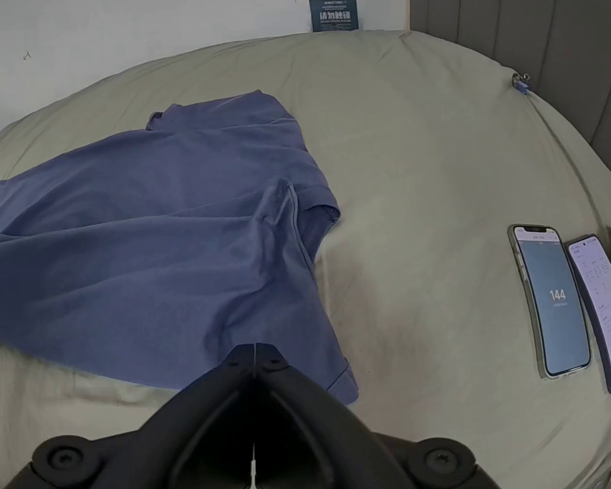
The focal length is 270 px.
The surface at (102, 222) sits 22.1 centimetres from the camera.
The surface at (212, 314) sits 17.6 centimetres from the camera.
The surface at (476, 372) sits 16.4 centimetres from the camera.
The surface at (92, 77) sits 73.6 centimetres from the camera.
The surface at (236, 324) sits 17.8 centimetres from the camera.
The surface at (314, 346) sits 17.1 centimetres from the camera.
